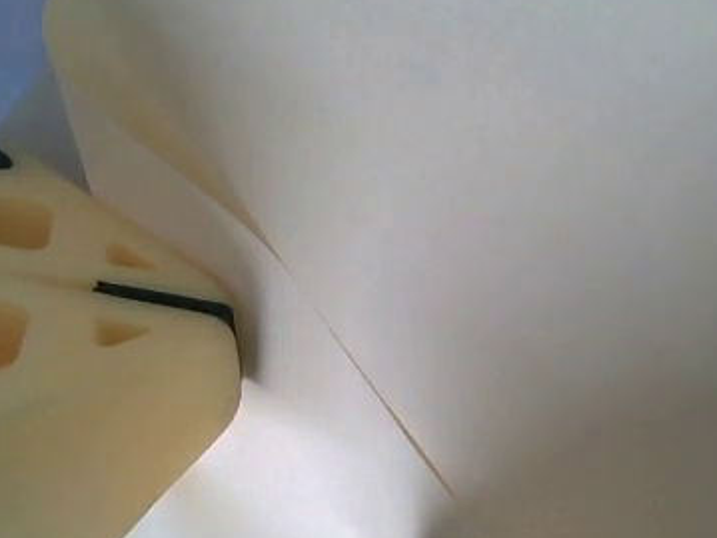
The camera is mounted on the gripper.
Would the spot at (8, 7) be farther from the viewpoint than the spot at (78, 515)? yes
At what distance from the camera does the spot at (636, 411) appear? 66mm
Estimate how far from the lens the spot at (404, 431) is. 88mm
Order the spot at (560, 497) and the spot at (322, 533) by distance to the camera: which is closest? the spot at (560, 497)
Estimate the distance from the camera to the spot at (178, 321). 91mm
